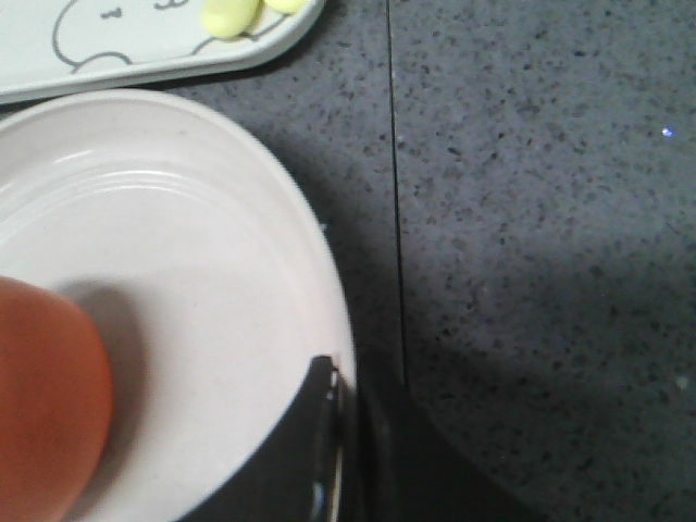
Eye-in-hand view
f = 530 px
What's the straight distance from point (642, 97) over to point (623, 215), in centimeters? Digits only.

3.7

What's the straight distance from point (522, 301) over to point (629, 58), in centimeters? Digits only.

8.0

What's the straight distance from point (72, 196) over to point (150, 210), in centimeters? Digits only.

3.0

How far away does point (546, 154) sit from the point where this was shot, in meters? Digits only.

0.151

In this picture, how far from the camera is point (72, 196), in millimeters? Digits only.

173

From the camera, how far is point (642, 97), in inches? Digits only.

5.9

